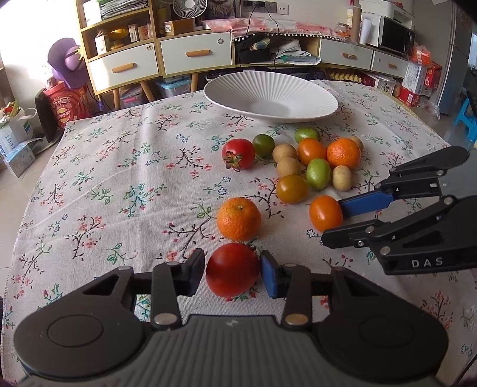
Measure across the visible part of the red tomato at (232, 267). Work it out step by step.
Real size ≈ 3.8 cm
Edges: (226, 298), (238, 243)
Size in the image = sqrt((238 - 226)^2 + (298 - 243)^2) = 56 px
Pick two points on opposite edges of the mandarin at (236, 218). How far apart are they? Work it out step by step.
Real size ≈ 3.7 cm
Edges: (216, 214), (261, 224)
Size in the image = sqrt((261 - 216)^2 + (224 - 214)^2) = 46 px
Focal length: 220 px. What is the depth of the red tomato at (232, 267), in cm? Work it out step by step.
Depth = focal length * real size / size in the image = 220 * 3.8 / 56 = 14.9 cm
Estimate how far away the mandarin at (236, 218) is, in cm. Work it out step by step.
Depth = focal length * real size / size in the image = 220 * 3.7 / 46 = 17.7 cm
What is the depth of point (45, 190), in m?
0.243
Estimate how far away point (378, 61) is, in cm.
108.1
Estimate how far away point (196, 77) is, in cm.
106.5
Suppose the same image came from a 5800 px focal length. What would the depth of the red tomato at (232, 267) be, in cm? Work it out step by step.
Depth = focal length * real size / size in the image = 5800 * 3.8 / 56 = 393.6 cm
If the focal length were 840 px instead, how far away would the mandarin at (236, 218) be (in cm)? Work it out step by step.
Depth = focal length * real size / size in the image = 840 * 3.7 / 46 = 67.6 cm
